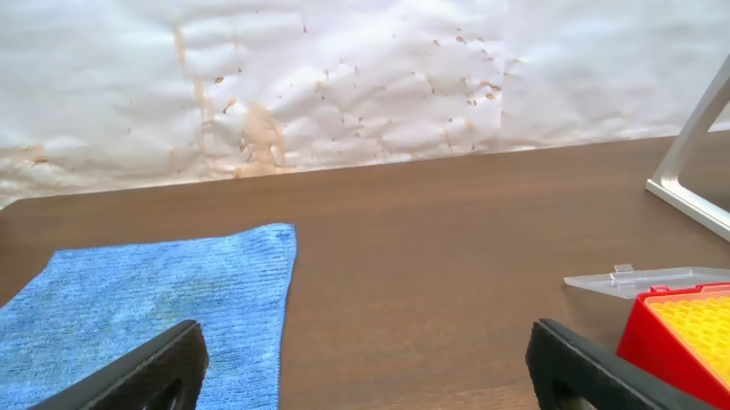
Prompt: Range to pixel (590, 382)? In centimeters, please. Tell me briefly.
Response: Approximately 6.8 centimetres.

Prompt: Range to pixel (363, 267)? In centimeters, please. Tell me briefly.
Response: Approximately 39.5 centimetres.

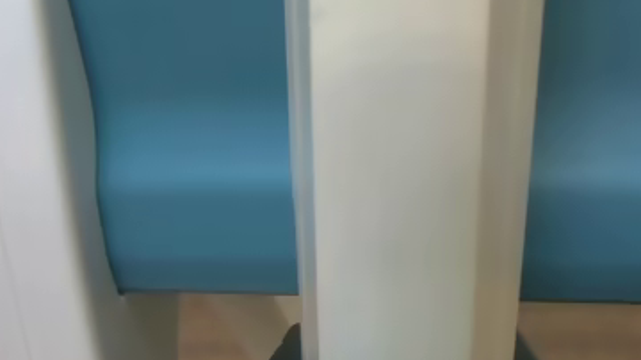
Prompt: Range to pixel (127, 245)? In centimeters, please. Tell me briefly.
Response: Approximately 9.1 centimetres.

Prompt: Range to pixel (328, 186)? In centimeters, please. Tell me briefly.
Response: Approximately 6.2 centimetres.

